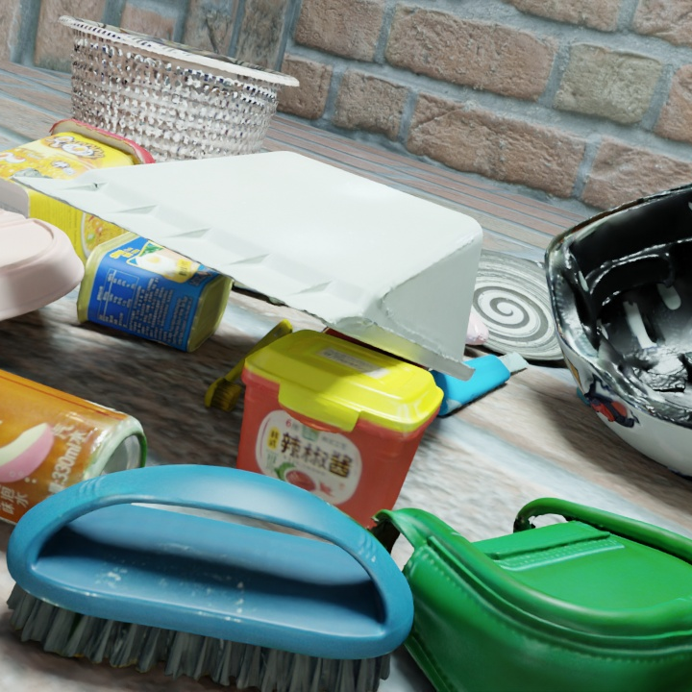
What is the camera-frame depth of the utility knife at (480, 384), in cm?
72.1
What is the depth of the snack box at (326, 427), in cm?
44.4
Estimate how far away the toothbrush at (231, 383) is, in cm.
61.6
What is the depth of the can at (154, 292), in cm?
63.9
